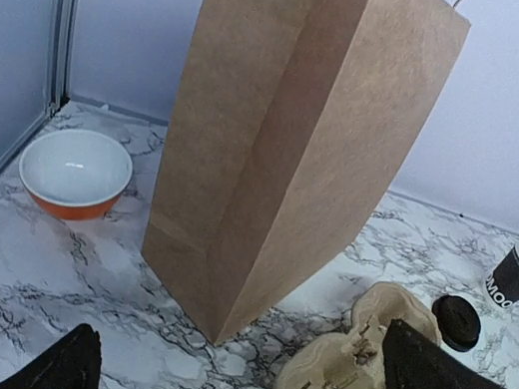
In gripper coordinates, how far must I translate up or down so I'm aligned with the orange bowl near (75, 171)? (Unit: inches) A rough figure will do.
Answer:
Down by 2 inches
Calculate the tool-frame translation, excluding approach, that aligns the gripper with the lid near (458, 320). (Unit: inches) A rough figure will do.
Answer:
Right by 11 inches, then down by 9 inches
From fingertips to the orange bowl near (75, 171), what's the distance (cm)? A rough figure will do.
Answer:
32 centimetres
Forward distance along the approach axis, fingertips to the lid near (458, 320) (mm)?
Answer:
172 millimetres
